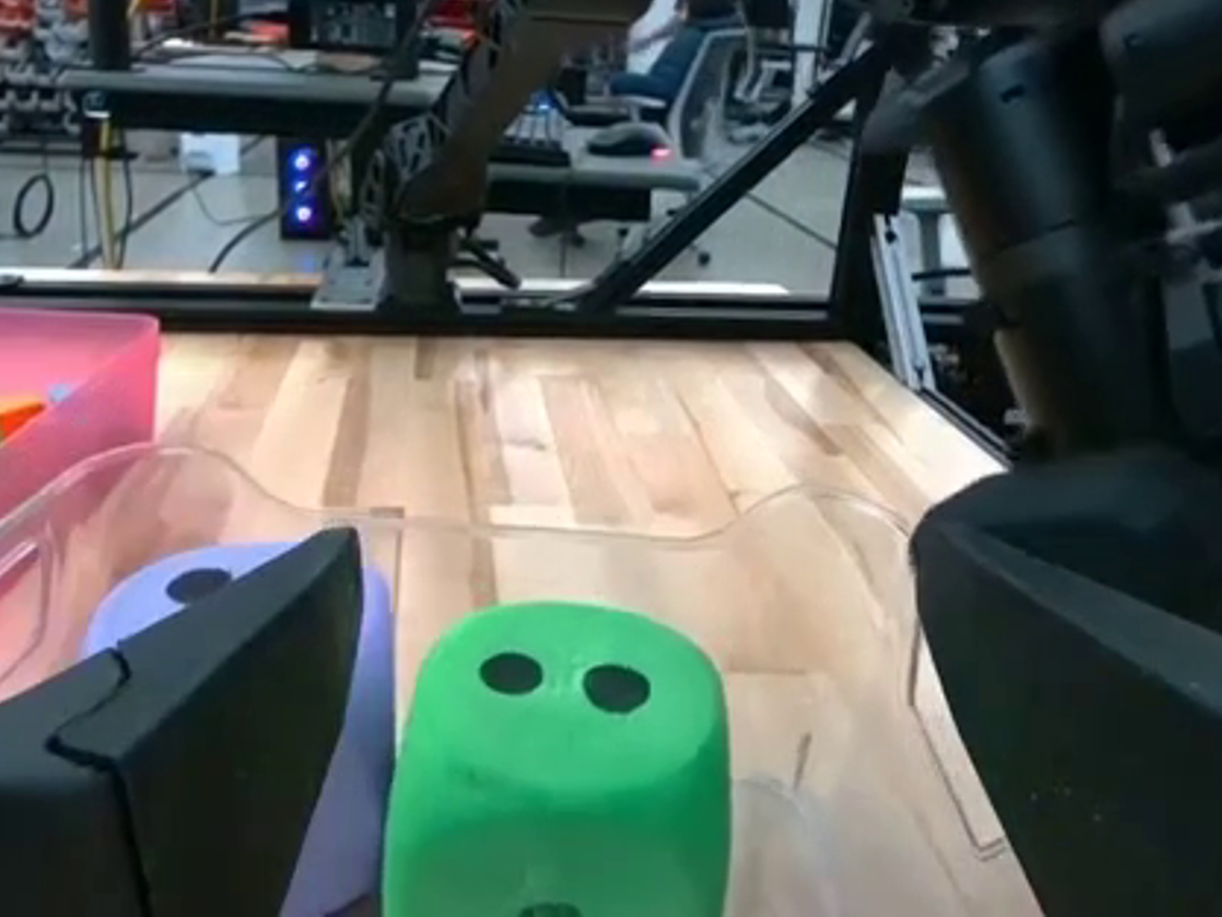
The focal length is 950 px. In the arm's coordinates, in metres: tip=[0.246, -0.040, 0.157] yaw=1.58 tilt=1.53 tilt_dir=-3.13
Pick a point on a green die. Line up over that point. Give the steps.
Green die: at (561, 760)
Going straight down, the gripper lands: below the image
Error right in the image ~ -0.007 m
Error up in the image ~ 0.073 m
Image right, in the arm's axes = (cos(yaw), sin(yaw)) = (cos(1.58), sin(1.58)) = (-0.009, 1.000)
Image up, in the arm's axes = (-sin(yaw), cos(yaw)) = (-1.000, -0.009)
Move = error right * image right + error up * image up = -0.007 * (-0.009, 1.000) + 0.073 * (-1.000, -0.009) = (-0.073, -0.008) m
Target = tip + move = (0.246, -0.040) + (-0.073, -0.008) = (0.173, -0.048) m
Distance to move = sqrt((-0.073)**2 + (-0.008)**2) = 0.073 m
Lined up before the move (within 0.02 m)? 0.073 >= 0.02, so no
